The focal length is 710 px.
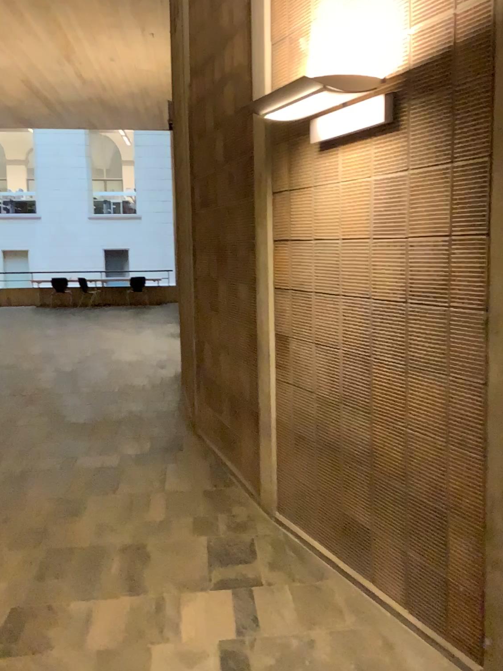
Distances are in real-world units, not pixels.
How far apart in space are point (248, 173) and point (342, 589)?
7.62 feet

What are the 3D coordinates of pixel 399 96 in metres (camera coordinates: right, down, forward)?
(0.56, -0.91, 2.69)

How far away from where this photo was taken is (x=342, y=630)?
2.85 meters

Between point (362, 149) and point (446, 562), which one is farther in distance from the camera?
point (362, 149)

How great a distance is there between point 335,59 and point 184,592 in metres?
2.44

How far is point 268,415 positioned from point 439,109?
211 centimetres

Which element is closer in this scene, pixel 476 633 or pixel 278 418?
pixel 476 633

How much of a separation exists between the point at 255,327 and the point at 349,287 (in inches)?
46.7

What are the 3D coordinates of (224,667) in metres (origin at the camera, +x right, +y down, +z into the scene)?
(-0.10, 1.21, 2.63)

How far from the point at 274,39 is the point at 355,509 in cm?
238

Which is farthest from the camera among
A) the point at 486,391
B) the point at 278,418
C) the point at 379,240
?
the point at 278,418

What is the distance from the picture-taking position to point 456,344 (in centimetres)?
251

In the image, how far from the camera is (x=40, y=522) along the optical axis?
4.04 metres

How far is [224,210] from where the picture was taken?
4.58 meters

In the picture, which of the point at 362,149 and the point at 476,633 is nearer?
the point at 476,633

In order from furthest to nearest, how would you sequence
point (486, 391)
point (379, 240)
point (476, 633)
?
1. point (379, 240)
2. point (476, 633)
3. point (486, 391)

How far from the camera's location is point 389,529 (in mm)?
2979

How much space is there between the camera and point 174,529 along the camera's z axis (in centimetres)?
391

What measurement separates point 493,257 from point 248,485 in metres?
2.69

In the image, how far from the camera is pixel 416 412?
2.76m

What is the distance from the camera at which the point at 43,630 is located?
293cm

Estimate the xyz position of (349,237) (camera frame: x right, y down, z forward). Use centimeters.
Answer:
(43, -43, 311)

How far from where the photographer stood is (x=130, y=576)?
336 centimetres
